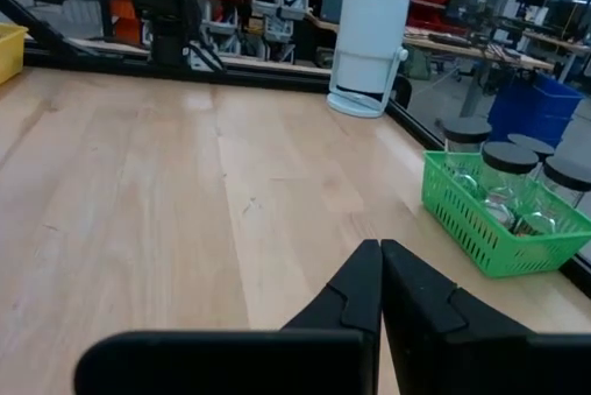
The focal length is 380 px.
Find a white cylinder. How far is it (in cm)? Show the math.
Position in the image: (375, 8)
Endpoints: (338, 36), (400, 46)
Size in the image = √((400 − 338)² + (46 − 36)²) = 63 px
Physical size ≈ 10.0 cm
Distance from the camera = focal length × physical size ÷ size in the image = 380 × 10.0 ÷ 63 = 60.3 cm
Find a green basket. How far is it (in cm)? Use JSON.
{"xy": [508, 255], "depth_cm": 31.4}
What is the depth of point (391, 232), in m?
0.367
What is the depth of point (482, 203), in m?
0.347
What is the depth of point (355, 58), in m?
0.597
